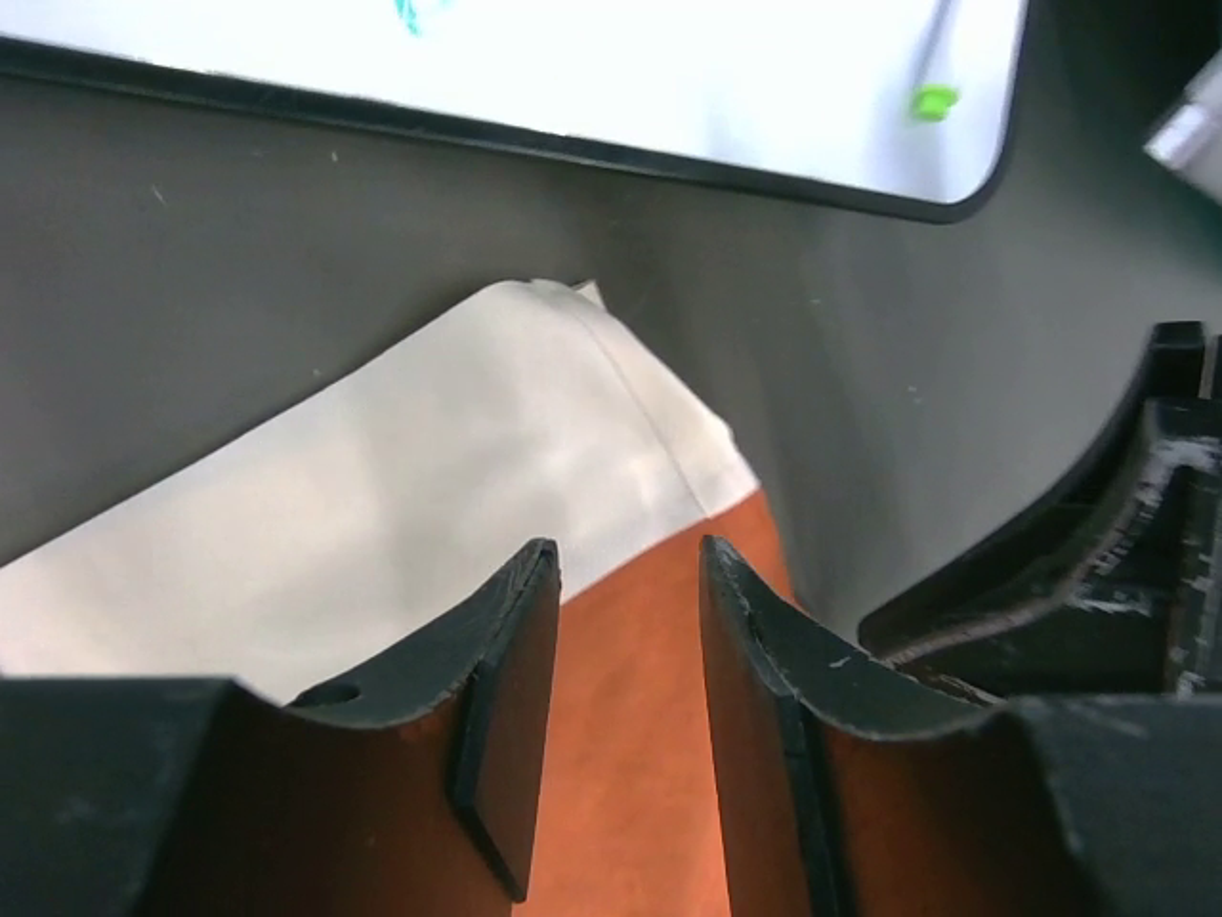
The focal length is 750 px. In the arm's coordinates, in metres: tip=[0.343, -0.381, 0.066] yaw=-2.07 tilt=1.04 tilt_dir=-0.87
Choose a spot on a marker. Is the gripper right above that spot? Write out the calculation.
Marker: pixel (936, 94)
Going straight down, the gripper lands at: (526, 545)
Gap right in the picture: about 0.082 m
Gap up in the picture: about 0.113 m
Picture right, in the arm's axes = (cos(yaw), sin(yaw)) = (cos(-2.07), sin(-2.07)) = (-0.479, -0.878)
Picture up, in the arm's axes = (-sin(yaw), cos(yaw)) = (0.878, -0.479)
Move = gap right * picture right + gap up * picture up = 0.082 * (-0.479, -0.878) + 0.113 * (0.878, -0.479) = (0.060, -0.126) m
New position = tip + move = (0.343, -0.381) + (0.060, -0.126) = (0.403, -0.507) m
Distance to move = sqrt(0.060^2 + (-0.126)^2) = 0.140 m
Lined up (within 0.02 m)? 0.140 >= 0.02, so no
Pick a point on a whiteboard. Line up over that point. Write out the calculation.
Whiteboard: pixel (787, 86)
Going straight down, the gripper lands at: (526, 545)
Gap right in the picture: about 0.036 m
Gap up in the picture: about 0.103 m
Picture right, in the arm's axes = (cos(yaw), sin(yaw)) = (cos(-2.07), sin(-2.07)) = (-0.479, -0.878)
Picture up, in the arm's axes = (-sin(yaw), cos(yaw)) = (0.878, -0.479)
Move = gap right * picture right + gap up * picture up = 0.036 * (-0.479, -0.878) + 0.103 * (0.878, -0.479) = (0.073, -0.081) m
New position = tip + move = (0.343, -0.381) + (0.073, -0.081) = (0.416, -0.462) m
Distance to move = sqrt(0.073^2 + (-0.081)^2) = 0.109 m
Lined up to begin with (within 0.02 m)? 0.109 >= 0.02, so no
